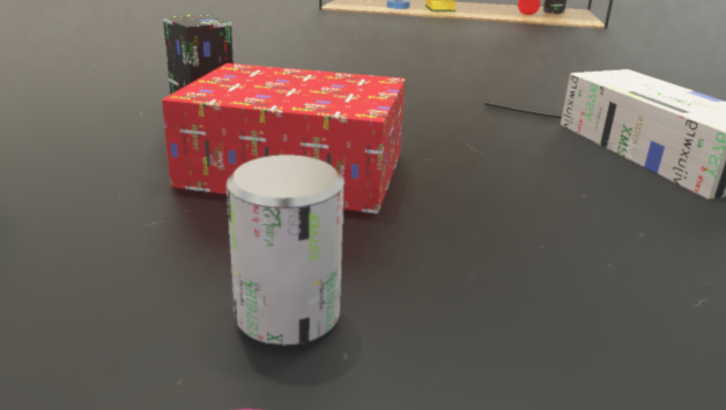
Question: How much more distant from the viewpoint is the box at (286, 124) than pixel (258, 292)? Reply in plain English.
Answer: The box at (286, 124) sits deeper in the scene than pixel (258, 292), by 171 millimetres.

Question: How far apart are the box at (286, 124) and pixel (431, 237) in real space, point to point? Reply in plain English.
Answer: The vector from the box at (286, 124) to pixel (431, 237) has a length of 170 millimetres.

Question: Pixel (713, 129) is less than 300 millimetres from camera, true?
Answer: no

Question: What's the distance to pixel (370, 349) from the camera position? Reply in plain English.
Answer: The camera depth at pixel (370, 349) is 393 millimetres.

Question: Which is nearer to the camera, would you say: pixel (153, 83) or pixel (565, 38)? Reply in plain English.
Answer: Between pixel (565, 38) and pixel (153, 83), the nearer to the camera turns out to be pixel (153, 83).

